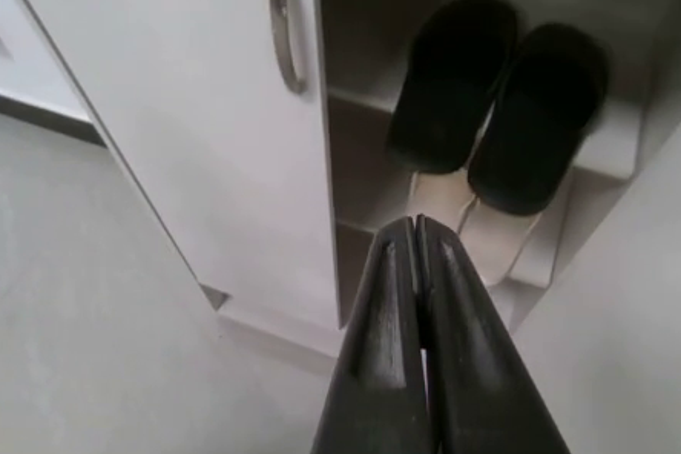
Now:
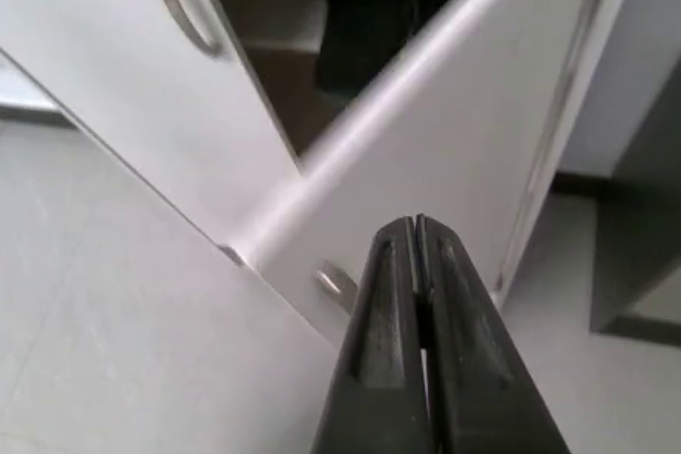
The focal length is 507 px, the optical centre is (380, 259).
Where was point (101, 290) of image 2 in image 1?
[54, 308]
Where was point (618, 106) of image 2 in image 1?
hidden
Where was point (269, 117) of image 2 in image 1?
[325, 164]
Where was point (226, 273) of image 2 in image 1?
[199, 313]
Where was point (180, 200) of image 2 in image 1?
[181, 229]
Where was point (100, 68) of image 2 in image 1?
[158, 77]
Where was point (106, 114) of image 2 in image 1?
[141, 125]
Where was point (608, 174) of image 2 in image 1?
hidden
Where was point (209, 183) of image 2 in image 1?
[223, 218]
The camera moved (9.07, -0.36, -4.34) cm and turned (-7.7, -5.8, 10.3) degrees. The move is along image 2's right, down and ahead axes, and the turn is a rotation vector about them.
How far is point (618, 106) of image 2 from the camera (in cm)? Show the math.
Same point in image 1: hidden, so can't triangulate
Estimated depth ≈ 84.9 cm
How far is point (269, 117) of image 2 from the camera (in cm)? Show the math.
Same point in image 1: (325, 164)
Lens distortion: small
Corrected for the turn = (325, 164) rotated by (7.7, 5.8, -10.3) degrees = (353, 100)
Disparity in x = 353 − 269 = 84 px
Pixels from centre = 353 − 380 = -27 px
Depth = (focal length × move right − pixels from centre × move ahead) / disparity = (507 × 9.07 − (-27) × (-4.34)) / 84 = (4598.49 − 117.18) / 84 = 4481.31 / 84 = 53.3 cm
